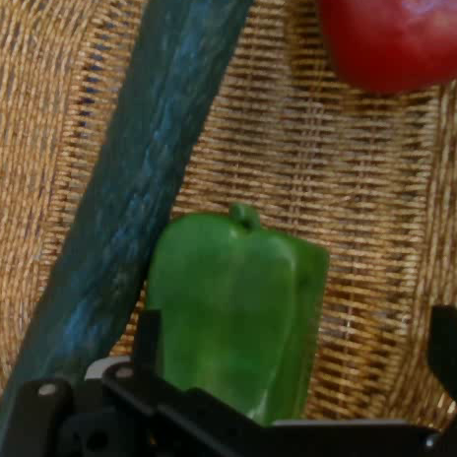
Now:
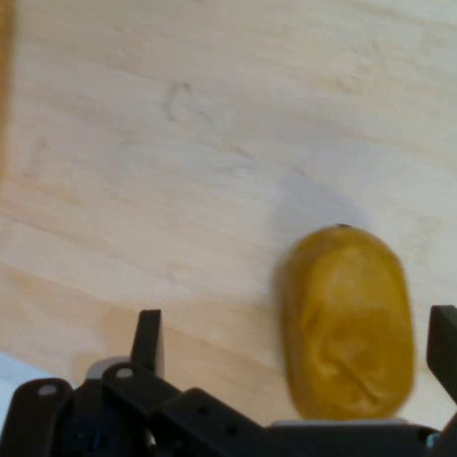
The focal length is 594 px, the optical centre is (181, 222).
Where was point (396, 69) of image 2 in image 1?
out of view
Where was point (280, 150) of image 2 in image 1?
out of view
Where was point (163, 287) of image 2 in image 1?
out of view
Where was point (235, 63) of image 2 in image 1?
out of view
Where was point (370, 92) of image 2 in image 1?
out of view
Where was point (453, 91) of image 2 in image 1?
out of view
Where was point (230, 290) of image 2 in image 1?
out of view
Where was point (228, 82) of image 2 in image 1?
out of view
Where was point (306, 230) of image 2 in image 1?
out of view
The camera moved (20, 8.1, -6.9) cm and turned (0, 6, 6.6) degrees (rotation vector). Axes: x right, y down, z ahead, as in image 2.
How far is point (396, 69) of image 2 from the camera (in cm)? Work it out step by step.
Same point in image 1: out of view, so can't triangulate
Depth ~ 31.4 cm
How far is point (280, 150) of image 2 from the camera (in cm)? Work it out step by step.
Same point in image 1: out of view, so can't triangulate
Depth ~ 31.9 cm
